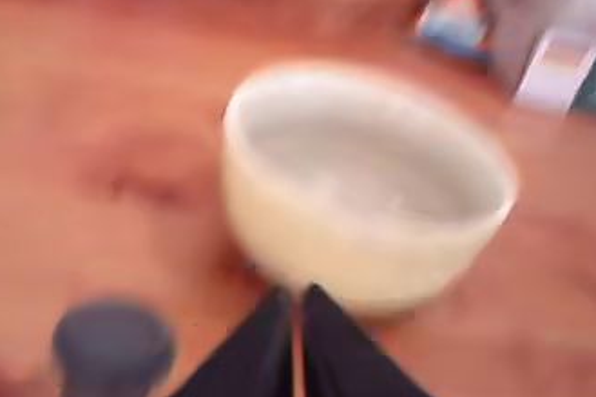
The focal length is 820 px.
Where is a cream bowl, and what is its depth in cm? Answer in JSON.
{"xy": [365, 183], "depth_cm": 38.7}
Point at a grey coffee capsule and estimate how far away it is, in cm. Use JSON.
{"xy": [113, 365], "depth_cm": 22.2}
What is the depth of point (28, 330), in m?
0.285
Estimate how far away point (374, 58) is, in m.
0.563
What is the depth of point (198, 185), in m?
0.383
